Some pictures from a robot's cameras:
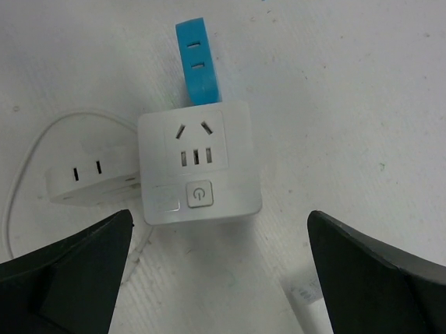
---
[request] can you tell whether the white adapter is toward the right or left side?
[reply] Left
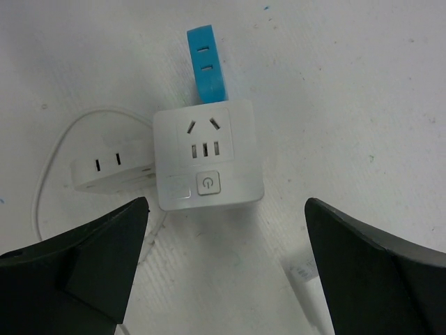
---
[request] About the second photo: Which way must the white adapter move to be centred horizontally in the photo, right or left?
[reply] Right
